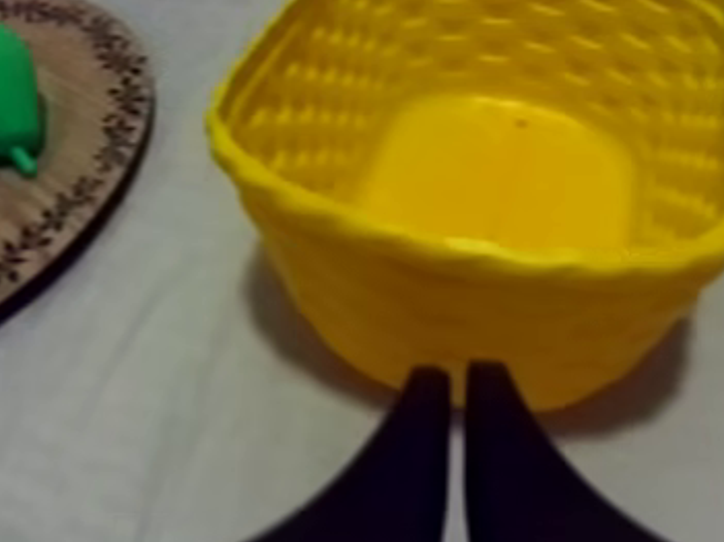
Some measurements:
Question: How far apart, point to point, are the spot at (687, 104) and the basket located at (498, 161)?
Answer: 3.9 inches

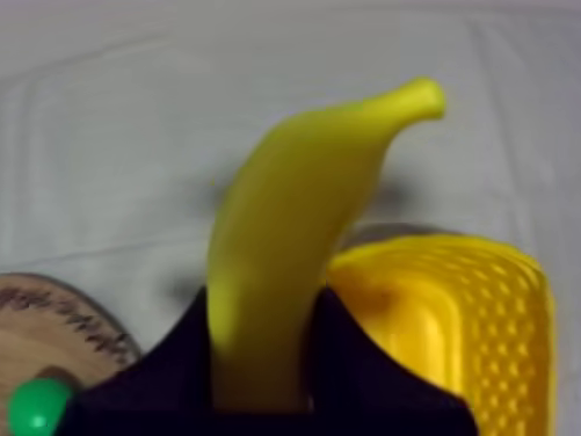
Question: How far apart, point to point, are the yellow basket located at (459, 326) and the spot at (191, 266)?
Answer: 8.7 inches

